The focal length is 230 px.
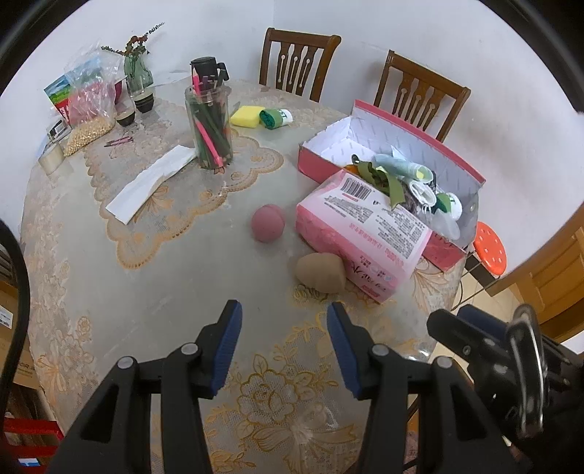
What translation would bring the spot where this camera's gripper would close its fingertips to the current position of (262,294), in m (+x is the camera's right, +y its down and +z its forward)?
(-0.021, 0.014, 0.104)

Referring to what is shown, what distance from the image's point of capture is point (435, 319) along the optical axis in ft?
0.361

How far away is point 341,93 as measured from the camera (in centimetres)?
102.6

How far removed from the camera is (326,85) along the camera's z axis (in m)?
1.044

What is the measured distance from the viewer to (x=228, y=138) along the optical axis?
0.314 m

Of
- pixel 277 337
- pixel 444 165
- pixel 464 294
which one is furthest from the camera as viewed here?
pixel 464 294

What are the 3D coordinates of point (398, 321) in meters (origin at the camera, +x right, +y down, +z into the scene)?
(0.133, 0.083, 0.223)

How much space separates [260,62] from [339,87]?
0.585 meters

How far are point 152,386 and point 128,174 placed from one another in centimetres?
40.7

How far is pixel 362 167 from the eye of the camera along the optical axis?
27.7 cm

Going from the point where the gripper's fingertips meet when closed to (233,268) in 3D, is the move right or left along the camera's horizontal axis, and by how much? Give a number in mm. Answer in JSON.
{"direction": "left", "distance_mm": 55}

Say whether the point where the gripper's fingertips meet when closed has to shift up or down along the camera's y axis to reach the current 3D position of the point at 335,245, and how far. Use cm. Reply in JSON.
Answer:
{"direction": "up", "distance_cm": 3.9}

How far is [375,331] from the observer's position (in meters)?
0.217

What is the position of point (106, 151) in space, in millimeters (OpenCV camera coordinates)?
(-433, -239, 382)

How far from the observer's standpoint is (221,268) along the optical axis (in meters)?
0.247

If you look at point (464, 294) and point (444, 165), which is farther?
point (464, 294)

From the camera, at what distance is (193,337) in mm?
205

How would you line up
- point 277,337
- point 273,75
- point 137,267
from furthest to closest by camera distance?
point 273,75 → point 137,267 → point 277,337

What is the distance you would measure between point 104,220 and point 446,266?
0.519 metres

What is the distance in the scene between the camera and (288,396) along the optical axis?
181 millimetres

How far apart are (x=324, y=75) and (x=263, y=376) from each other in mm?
1108

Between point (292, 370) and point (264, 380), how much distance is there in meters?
0.029

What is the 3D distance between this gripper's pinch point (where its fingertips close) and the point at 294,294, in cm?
10.7

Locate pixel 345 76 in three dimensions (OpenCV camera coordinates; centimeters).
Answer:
(35.0, -96.1, 93.0)

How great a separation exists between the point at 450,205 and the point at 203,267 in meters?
0.363

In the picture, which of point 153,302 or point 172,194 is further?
point 172,194

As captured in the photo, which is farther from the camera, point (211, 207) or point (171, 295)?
point (211, 207)
